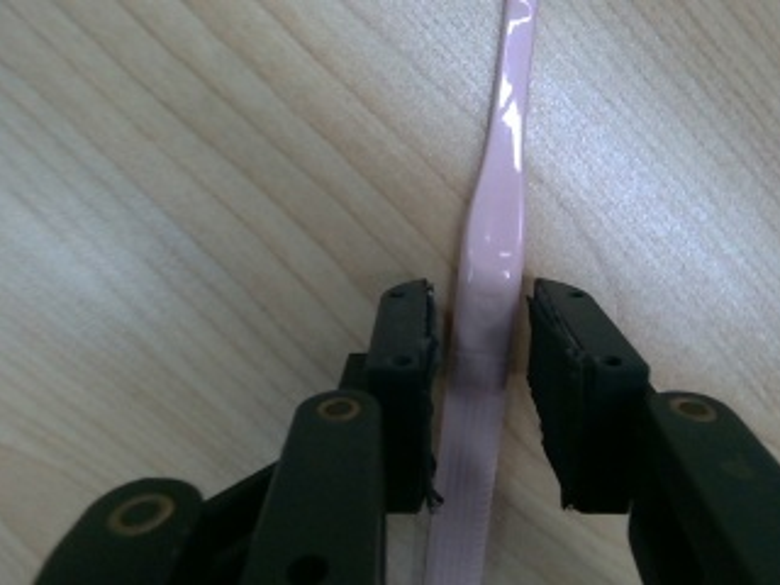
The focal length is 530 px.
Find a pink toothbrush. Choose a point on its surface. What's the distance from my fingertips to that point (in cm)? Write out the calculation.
Where the fingertips would meet: at (477, 322), depth ≈ 11.2 cm
Pink toothbrush: at (491, 244), depth ≈ 10.9 cm
Ahead = object depth - fingertip depth = 10.9 - 11.2 = -0.3 cm
Right of the fingertips ≈ 0.3 cm
Down from the fingertips ≈ -1.6 cm
Distance = √(ahead² + right² + down²) = √((-0.3)² + 0.3² + (-1.6)²) = 1.7 cm
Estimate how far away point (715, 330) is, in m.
0.113
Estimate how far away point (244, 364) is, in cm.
11.8
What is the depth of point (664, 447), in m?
0.064
